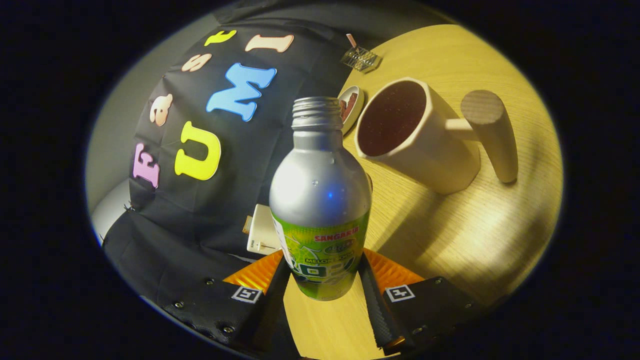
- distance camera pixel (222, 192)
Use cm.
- 72.9 centimeters.
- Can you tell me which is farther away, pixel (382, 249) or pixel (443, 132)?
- Pixel (382, 249).
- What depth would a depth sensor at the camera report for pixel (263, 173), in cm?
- 76.7 centimeters.
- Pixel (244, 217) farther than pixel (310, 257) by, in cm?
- 70.7 centimeters.
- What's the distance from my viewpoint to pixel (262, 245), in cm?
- 44.7 centimeters.
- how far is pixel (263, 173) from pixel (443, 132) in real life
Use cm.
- 78.4 centimeters.
